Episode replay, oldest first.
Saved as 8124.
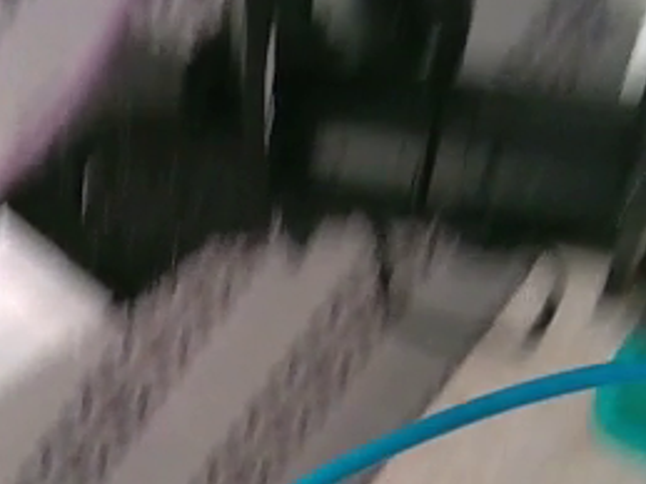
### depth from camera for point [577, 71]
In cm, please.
approximately 87.2 centimetres

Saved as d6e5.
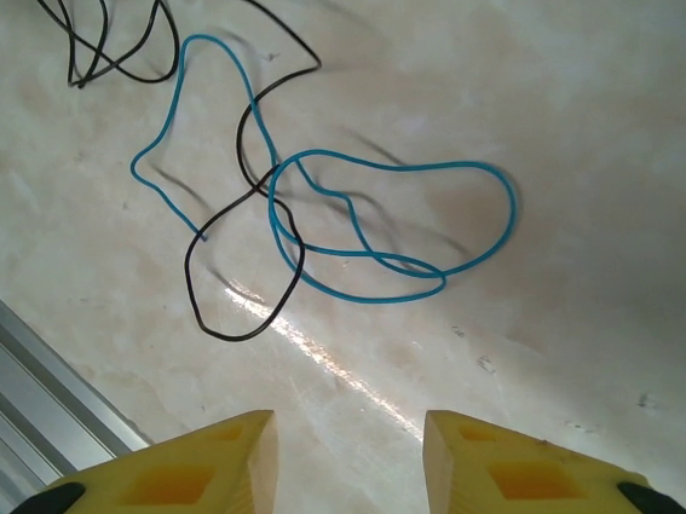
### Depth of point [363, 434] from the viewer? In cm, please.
approximately 19.1 centimetres

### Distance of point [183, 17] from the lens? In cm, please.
approximately 21.3 centimetres

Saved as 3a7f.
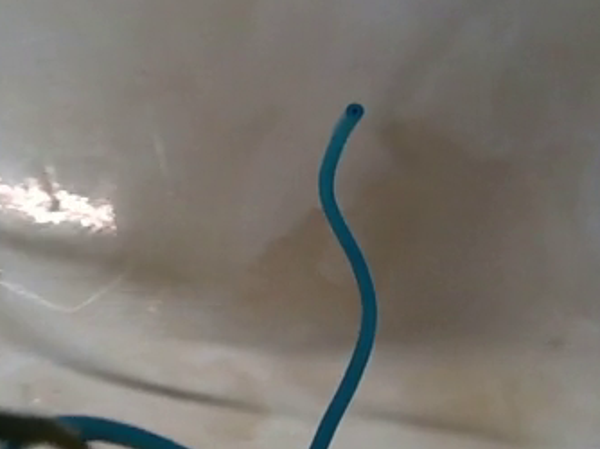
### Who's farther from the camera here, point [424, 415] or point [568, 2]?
point [424, 415]

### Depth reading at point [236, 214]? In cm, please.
approximately 10.3 centimetres

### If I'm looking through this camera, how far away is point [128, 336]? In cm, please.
approximately 11.1 centimetres

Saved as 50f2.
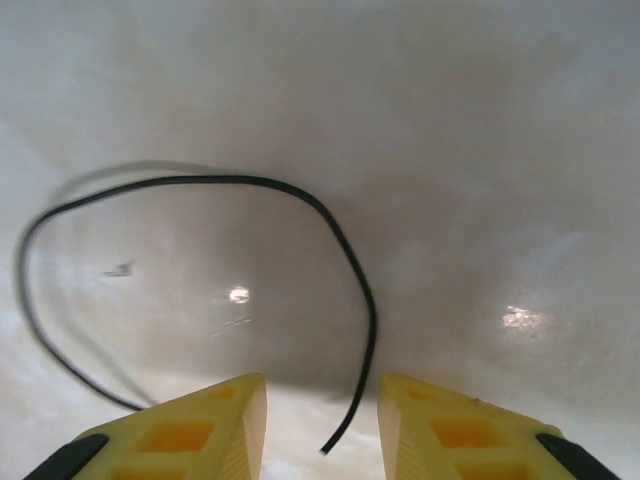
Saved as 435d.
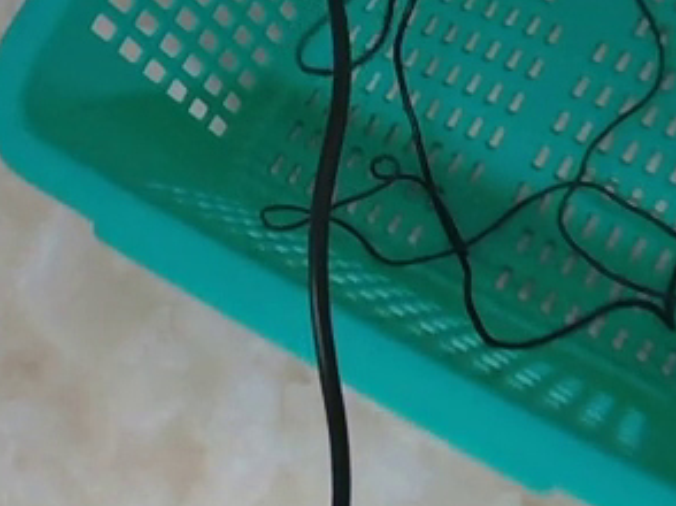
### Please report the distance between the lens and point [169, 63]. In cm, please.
approximately 31.4 centimetres

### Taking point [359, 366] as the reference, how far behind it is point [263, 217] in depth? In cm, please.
approximately 8.6 centimetres

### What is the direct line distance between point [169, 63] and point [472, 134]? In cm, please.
approximately 11.3 centimetres

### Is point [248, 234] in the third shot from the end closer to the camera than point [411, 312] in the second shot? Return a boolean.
true

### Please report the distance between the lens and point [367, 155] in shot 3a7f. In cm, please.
approximately 10.0 centimetres

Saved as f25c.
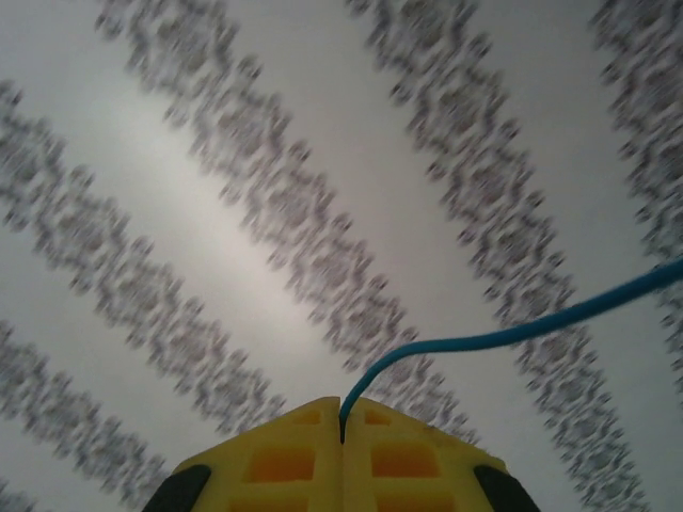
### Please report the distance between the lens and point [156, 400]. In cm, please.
approximately 36.5 centimetres

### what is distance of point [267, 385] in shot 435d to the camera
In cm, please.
approximately 33.5 centimetres

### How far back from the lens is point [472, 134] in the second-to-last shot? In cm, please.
approximately 33.8 centimetres

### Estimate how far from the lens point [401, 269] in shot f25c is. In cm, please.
approximately 33.3 centimetres

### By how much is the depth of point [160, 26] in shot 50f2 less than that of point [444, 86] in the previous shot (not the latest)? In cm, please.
26.6 centimetres

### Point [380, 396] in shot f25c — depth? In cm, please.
approximately 38.7 centimetres

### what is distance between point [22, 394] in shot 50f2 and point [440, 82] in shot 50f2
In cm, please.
approximately 14.5 centimetres

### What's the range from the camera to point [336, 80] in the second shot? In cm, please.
approximately 19.3 centimetres

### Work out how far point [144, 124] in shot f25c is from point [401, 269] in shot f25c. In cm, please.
approximately 20.9 centimetres

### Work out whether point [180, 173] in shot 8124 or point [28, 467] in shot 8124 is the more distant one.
point [28, 467] in shot 8124

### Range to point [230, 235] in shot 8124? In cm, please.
approximately 29.5 centimetres

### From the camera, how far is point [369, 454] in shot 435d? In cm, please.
approximately 31.9 centimetres

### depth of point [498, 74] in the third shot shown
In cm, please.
approximately 9.6 centimetres

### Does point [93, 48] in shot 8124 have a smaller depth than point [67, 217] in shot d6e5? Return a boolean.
false

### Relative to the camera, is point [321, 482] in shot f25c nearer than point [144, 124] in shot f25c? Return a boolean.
true

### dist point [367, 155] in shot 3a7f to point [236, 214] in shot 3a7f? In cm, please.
approximately 2.1 centimetres

